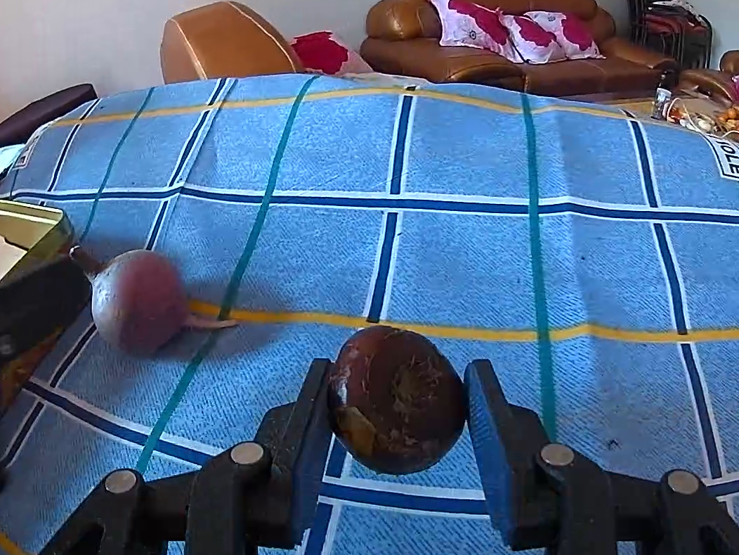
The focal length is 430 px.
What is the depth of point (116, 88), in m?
1.878
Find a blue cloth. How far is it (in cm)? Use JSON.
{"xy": [632, 307], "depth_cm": 18.9}
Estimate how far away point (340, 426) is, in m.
0.102
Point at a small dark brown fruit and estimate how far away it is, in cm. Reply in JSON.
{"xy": [398, 402], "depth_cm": 10.3}
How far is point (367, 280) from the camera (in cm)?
21.5
